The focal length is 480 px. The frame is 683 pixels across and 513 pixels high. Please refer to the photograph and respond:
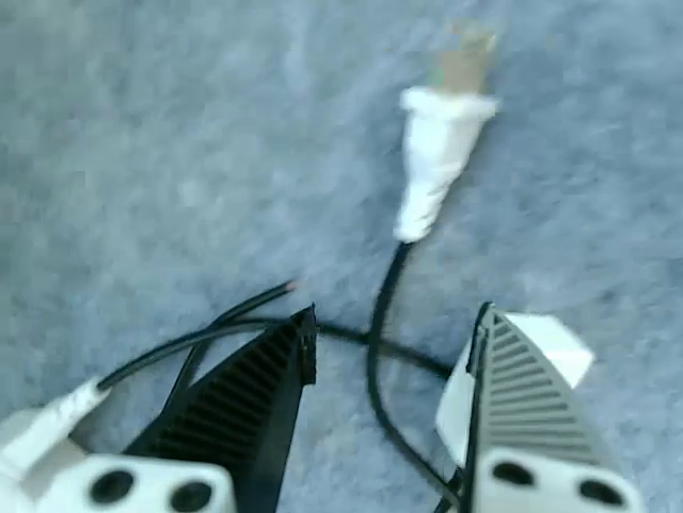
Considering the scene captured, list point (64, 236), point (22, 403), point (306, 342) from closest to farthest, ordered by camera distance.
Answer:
point (306, 342) < point (64, 236) < point (22, 403)

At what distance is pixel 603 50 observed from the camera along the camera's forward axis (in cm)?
11.9

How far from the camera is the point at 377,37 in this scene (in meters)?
0.12

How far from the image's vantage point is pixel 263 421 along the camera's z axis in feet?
0.30

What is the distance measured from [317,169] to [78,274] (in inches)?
3.12

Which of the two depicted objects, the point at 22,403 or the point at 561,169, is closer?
the point at 561,169

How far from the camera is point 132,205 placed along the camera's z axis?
13.6 cm

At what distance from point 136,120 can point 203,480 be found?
92 millimetres

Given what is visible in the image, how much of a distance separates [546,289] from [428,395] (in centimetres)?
5.5

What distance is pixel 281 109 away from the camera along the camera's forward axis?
4.91 inches

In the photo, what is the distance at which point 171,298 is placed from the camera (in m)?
0.15

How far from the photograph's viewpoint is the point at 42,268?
0.14 metres

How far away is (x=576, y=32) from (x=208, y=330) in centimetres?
13.1

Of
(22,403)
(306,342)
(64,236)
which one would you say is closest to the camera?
(306,342)

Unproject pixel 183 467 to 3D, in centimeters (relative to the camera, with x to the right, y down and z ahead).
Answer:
(-2.5, 3.3, 7.6)

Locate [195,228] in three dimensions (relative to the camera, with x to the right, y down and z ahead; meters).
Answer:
(-0.042, -0.008, 0.139)

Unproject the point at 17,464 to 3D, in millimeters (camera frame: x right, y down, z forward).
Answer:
(-103, 65, 152)

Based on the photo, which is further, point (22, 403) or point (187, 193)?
point (22, 403)

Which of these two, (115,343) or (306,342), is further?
(115,343)

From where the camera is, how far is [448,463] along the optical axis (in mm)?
186

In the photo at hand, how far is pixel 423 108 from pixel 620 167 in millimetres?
59

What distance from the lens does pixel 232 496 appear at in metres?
0.07
